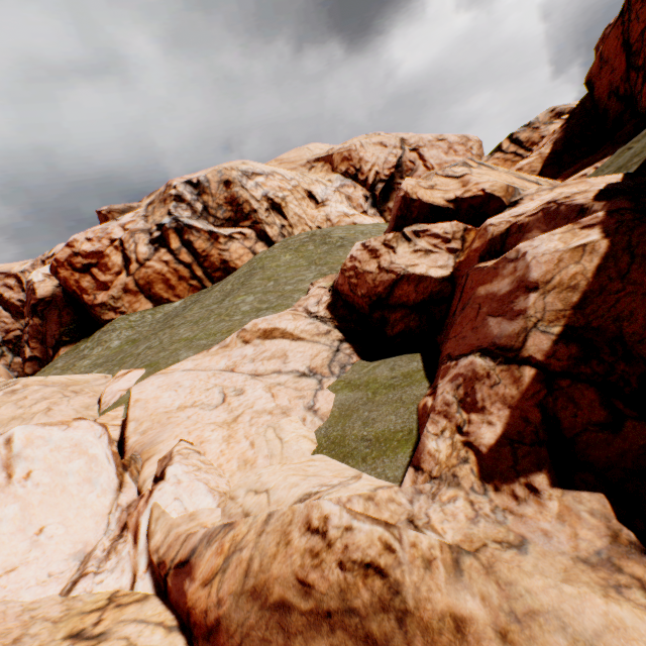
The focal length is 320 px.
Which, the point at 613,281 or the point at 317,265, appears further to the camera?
the point at 317,265

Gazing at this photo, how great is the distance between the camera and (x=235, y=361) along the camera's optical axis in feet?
45.0

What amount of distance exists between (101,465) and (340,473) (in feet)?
18.2

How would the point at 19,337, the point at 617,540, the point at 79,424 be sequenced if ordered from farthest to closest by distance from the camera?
the point at 19,337 → the point at 79,424 → the point at 617,540

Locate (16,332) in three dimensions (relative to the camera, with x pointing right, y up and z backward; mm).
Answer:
(-49585, -1552, -52281)

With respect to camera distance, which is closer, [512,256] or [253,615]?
[253,615]

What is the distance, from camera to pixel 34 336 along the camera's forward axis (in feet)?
140

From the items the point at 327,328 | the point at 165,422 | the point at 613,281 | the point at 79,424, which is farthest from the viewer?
the point at 327,328

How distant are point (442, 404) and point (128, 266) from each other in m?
40.6

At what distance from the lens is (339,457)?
8188 millimetres

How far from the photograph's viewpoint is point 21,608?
18.3 ft

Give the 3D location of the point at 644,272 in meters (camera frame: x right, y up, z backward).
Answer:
(5.47, 0.87, -5.49)

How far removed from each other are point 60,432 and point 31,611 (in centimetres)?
326

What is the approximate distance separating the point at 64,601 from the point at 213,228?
123 feet

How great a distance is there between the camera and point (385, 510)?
17.0ft

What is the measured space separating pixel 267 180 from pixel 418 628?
1810 inches

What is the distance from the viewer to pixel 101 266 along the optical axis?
3844cm

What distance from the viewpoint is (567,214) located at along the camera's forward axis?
796cm

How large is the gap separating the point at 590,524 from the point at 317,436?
21.6ft

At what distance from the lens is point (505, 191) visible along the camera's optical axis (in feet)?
46.8

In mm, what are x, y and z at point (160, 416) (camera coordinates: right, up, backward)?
(-5153, -2970, -10273)

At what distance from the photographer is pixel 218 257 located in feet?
124

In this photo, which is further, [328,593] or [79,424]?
[79,424]
